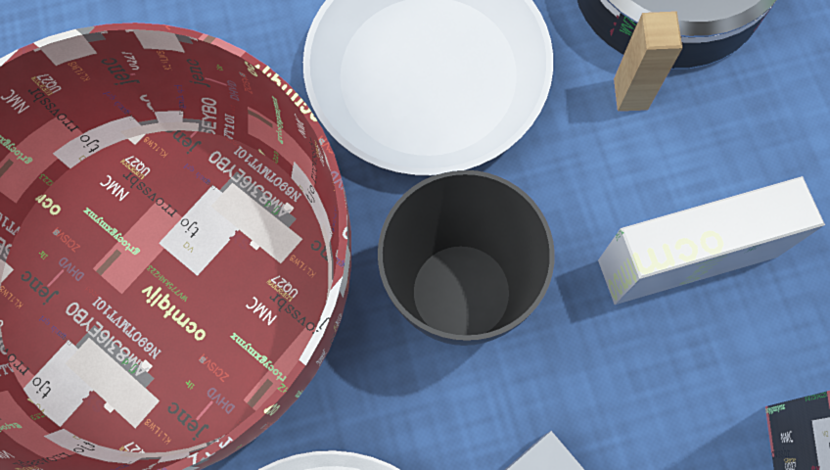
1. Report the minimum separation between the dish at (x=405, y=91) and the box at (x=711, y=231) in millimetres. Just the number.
56
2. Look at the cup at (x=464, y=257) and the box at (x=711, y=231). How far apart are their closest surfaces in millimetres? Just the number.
29
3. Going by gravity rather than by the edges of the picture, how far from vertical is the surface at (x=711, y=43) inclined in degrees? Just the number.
0
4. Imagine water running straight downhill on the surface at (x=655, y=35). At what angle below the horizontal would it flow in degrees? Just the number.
0
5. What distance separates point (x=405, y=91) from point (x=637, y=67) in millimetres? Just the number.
97
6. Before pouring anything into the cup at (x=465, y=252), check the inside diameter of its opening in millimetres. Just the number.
56
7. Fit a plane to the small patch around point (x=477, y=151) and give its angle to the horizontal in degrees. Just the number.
50
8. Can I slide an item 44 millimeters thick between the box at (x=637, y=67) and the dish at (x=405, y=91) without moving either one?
No.
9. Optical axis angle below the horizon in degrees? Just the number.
73
